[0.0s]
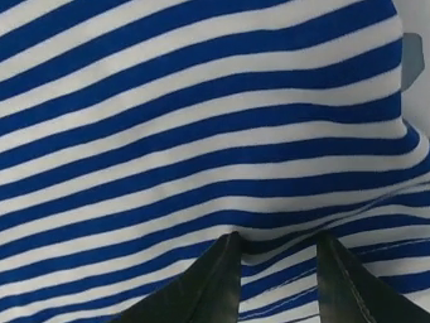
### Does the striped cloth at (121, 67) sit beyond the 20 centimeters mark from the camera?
No

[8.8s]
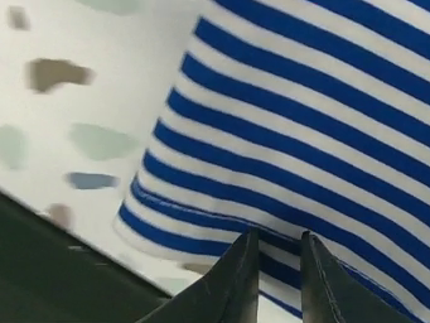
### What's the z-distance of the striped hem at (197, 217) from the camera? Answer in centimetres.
15.6 centimeters

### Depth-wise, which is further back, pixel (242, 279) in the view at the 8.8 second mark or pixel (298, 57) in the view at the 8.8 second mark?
Pixel (298, 57) in the view at the 8.8 second mark

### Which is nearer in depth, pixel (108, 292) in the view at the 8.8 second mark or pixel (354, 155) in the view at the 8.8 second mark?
Pixel (354, 155) in the view at the 8.8 second mark

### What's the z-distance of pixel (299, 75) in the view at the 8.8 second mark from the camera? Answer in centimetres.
13.0 centimeters

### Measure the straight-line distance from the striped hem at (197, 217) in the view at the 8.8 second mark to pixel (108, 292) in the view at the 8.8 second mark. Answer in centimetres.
4.7 centimeters

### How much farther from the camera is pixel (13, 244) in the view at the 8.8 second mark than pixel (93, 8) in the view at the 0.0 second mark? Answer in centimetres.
5.5 centimeters

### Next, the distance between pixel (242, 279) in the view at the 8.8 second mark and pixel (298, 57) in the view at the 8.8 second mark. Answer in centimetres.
5.9 centimeters

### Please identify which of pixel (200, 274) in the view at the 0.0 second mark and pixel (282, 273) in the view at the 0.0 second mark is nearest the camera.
Pixel (200, 274) in the view at the 0.0 second mark

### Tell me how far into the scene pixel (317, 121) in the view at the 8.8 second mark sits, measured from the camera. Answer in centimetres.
13.4 centimeters

